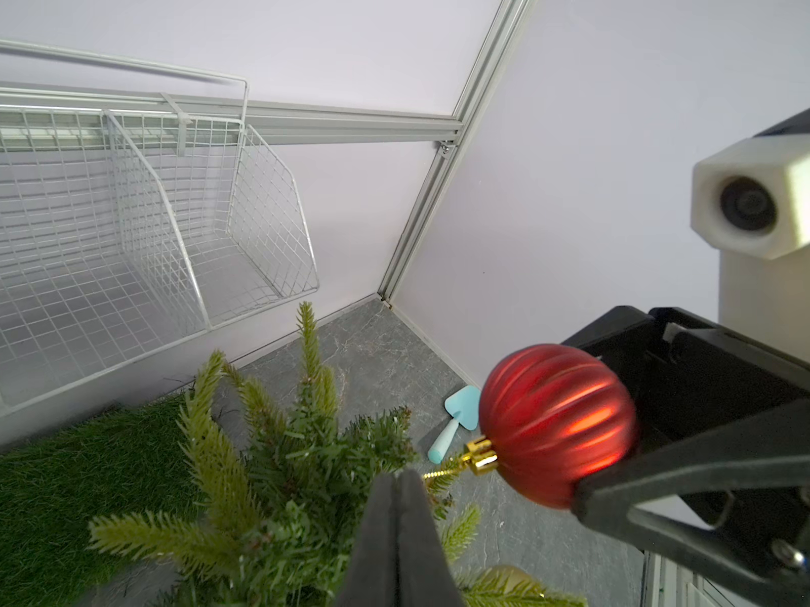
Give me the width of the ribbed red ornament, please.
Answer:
about 51mm
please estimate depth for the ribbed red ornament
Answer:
about 110mm
